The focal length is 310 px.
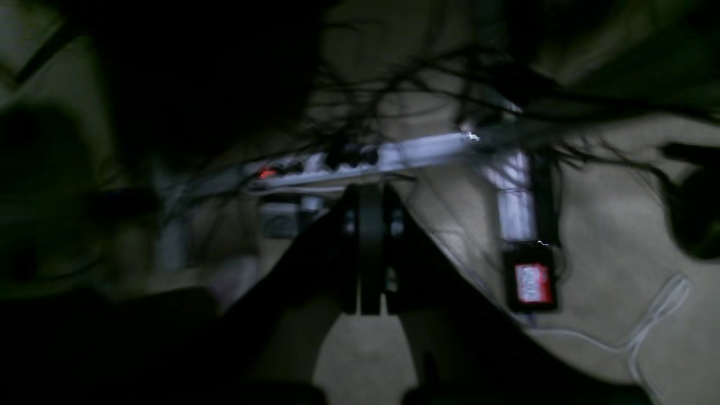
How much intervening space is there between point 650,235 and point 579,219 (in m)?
0.118

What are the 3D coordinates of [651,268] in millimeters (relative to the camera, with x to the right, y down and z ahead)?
(497, 110, 525)

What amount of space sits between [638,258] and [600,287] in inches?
3.10

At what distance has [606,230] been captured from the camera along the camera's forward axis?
0.531 metres

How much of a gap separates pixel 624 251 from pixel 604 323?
134 millimetres

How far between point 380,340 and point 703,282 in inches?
22.46

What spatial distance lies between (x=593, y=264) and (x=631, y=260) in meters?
0.062

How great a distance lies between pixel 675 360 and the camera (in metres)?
0.527

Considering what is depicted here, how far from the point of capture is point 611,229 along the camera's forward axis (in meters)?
0.530

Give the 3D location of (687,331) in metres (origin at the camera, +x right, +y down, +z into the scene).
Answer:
(0.561, 0.219, 0.521)

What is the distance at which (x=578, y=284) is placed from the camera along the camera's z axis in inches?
21.57

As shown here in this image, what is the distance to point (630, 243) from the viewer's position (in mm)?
527

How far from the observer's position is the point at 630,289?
1.752ft

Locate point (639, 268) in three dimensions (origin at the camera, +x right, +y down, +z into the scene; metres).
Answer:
(0.479, 0.110, 0.529)

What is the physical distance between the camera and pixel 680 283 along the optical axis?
20.38 inches

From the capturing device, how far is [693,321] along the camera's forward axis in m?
0.518

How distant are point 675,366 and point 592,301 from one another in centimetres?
17.9

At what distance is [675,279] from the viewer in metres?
0.519
